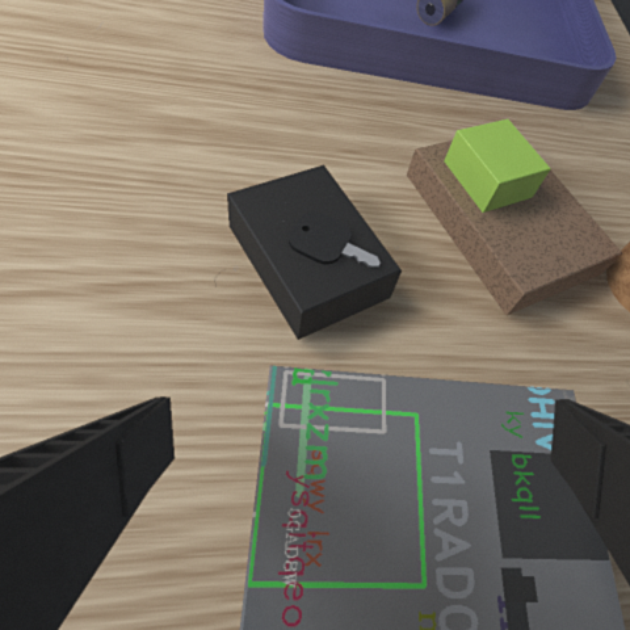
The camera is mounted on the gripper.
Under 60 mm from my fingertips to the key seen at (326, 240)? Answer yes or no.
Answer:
No
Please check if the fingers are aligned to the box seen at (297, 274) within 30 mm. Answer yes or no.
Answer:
No
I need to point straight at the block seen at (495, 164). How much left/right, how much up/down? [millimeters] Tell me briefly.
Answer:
Needs 73 mm right and 84 mm up to point at the block seen at (495, 164).
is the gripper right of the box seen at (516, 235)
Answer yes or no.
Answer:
No
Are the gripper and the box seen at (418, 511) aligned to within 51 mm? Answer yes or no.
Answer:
Yes
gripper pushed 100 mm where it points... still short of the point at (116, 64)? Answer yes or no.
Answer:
Yes
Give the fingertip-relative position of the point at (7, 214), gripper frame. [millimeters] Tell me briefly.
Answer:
Shift 187 mm left, 57 mm up and 143 mm forward.
